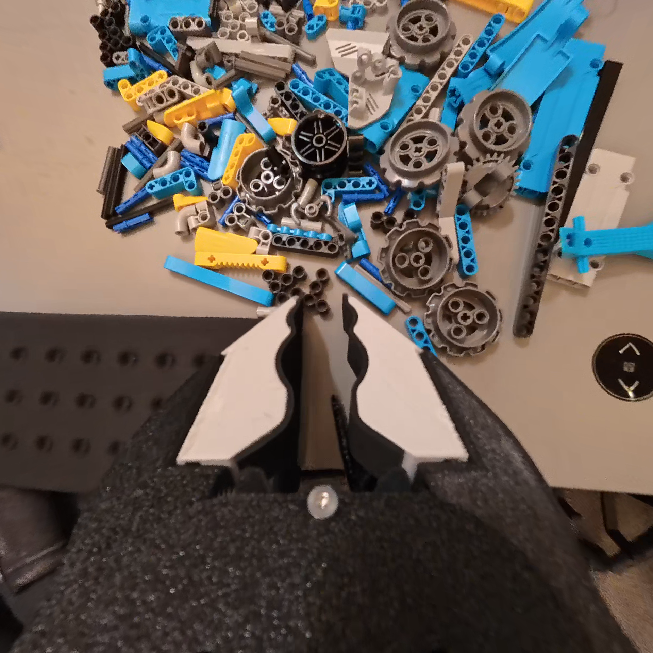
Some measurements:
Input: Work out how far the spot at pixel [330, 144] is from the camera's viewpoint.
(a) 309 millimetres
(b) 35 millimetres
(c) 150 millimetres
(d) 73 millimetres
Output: c
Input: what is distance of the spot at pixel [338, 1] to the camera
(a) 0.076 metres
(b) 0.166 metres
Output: b
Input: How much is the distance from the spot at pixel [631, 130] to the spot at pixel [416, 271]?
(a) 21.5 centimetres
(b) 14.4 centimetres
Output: b
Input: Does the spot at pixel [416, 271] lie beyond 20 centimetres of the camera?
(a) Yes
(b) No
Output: b
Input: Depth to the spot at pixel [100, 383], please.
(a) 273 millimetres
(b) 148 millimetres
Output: b
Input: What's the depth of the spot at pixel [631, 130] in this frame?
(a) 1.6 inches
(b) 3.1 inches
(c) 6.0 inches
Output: c
